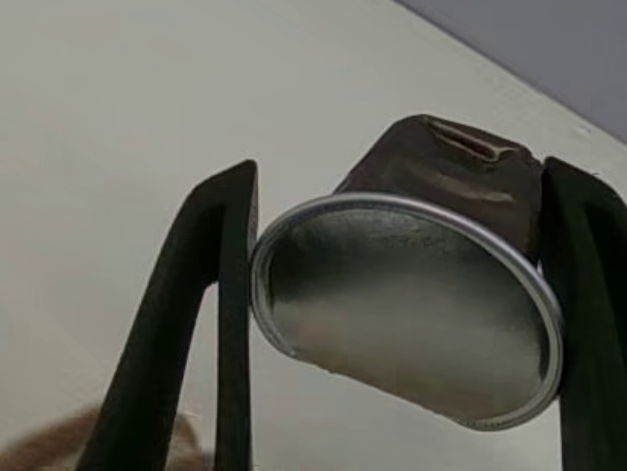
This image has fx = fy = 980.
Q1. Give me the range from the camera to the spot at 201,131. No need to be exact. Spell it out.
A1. Eleven inches.

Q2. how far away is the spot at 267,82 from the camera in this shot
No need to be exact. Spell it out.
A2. Eleven inches.

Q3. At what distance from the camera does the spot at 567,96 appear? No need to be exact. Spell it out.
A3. Eleven inches.

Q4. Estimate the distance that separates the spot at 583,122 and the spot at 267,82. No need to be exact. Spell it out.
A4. Four inches.

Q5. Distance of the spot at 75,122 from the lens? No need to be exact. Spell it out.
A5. Eleven inches.

